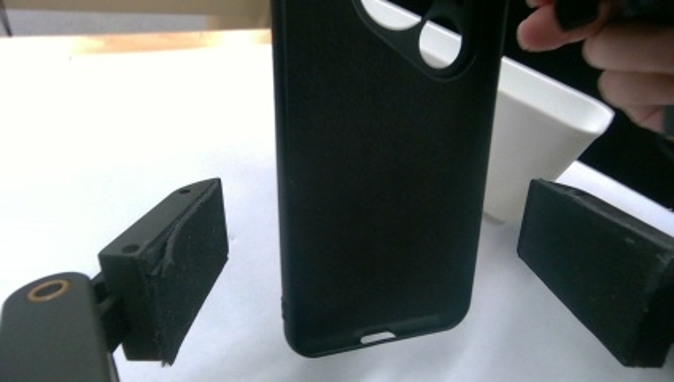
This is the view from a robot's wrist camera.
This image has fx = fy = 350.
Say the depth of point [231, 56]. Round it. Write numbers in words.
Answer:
Thirty-nine centimetres
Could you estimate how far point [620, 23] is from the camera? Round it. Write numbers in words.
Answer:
Fourteen centimetres
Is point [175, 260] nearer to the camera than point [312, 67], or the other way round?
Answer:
Point [175, 260]
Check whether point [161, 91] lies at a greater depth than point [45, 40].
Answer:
No
